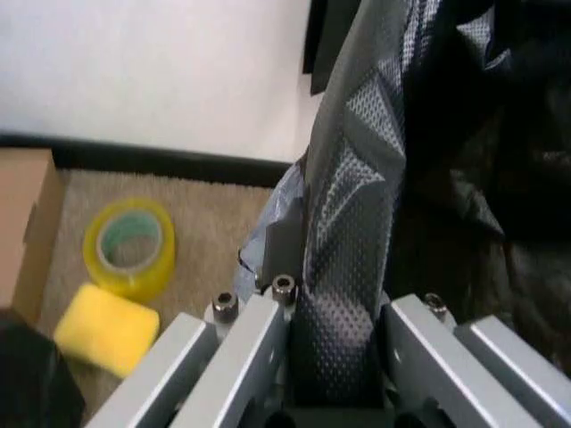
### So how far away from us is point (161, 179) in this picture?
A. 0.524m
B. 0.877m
A. 0.524m

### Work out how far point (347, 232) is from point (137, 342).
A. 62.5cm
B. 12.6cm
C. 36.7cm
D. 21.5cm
C. 36.7cm

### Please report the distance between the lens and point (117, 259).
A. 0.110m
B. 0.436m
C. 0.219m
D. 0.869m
B. 0.436m

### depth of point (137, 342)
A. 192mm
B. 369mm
B. 369mm

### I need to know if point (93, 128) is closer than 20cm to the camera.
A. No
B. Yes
A. No

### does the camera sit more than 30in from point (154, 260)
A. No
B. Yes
A. No

